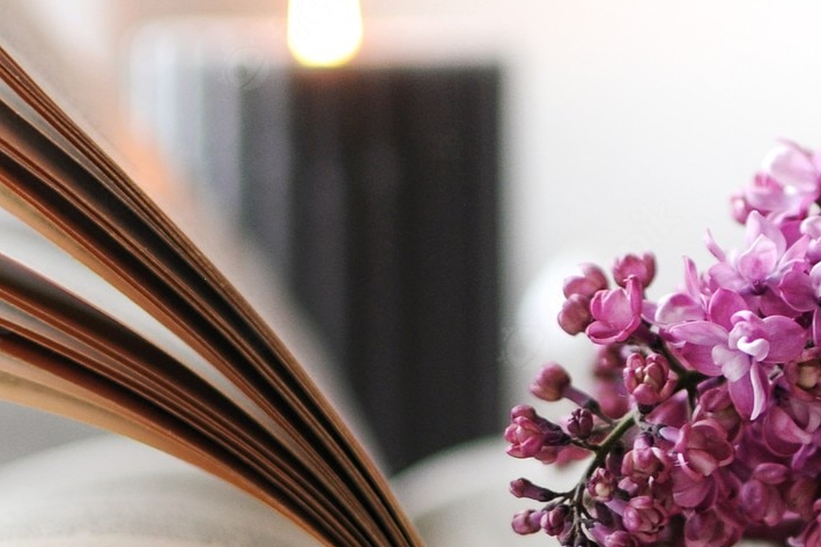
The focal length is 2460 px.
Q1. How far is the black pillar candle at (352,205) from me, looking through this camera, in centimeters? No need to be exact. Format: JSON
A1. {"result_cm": 46}

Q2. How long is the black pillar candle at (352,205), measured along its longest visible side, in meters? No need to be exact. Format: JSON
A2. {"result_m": 0.09}

